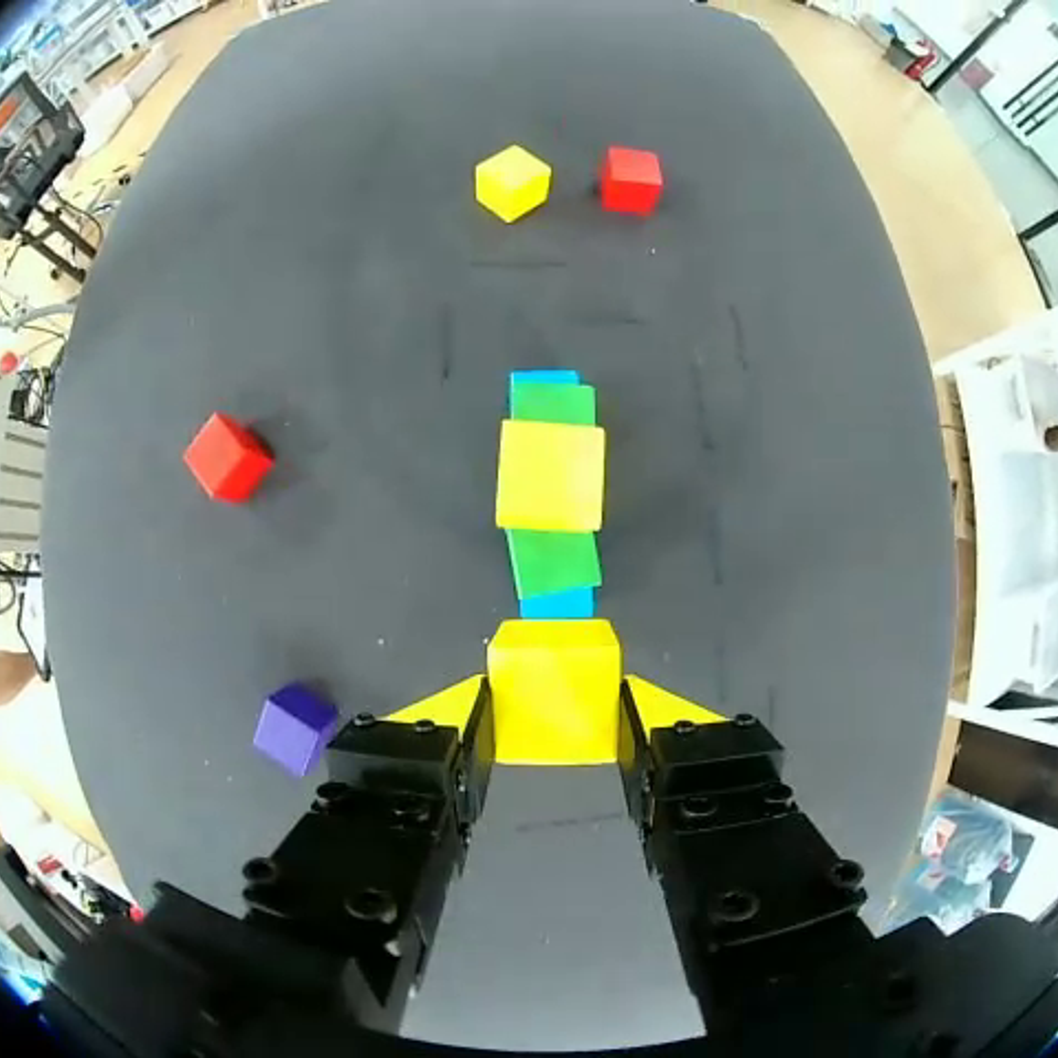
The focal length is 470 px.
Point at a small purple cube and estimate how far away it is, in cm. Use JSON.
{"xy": [296, 721], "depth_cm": 16.4}
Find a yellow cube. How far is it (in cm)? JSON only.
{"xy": [510, 181], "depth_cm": 20.0}
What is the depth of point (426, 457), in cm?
21.2
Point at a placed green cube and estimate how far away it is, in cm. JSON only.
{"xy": [549, 563], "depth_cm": 15.8}
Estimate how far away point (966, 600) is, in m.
1.045
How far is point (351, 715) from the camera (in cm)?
19.6
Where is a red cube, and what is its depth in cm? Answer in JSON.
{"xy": [633, 181], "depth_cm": 21.3}
